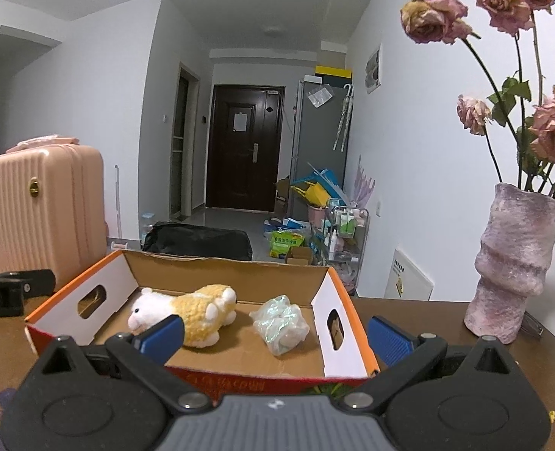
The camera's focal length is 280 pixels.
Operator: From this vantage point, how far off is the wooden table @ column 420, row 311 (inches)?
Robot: 16.6 inches
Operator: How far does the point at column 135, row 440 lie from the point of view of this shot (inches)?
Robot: 1.4 inches
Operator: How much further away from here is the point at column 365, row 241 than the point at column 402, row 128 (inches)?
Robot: 20.8 inches
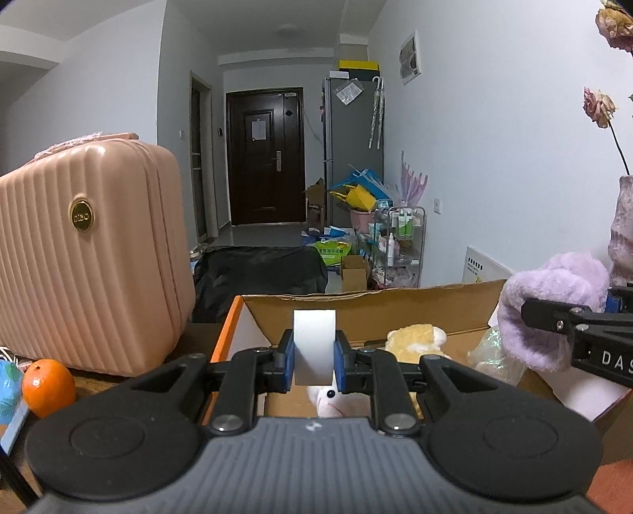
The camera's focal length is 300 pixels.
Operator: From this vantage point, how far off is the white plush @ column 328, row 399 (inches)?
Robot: 8.1 inches
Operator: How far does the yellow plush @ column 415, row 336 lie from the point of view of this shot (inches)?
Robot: 9.6 inches
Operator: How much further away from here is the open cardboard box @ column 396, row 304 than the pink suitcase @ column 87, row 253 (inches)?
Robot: 4.6 inches
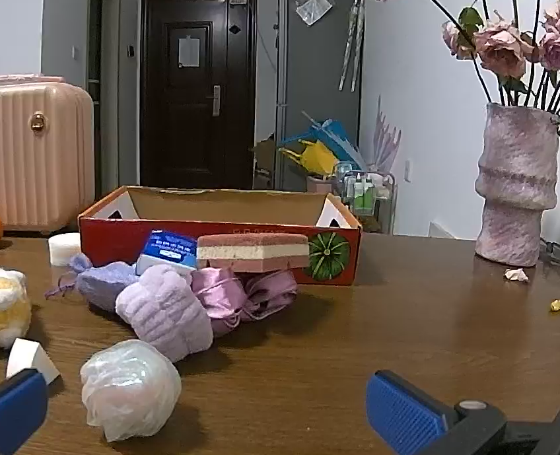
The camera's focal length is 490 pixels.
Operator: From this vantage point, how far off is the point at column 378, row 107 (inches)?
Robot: 105.3 inches
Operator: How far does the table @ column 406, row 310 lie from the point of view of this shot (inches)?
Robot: 20.3 inches
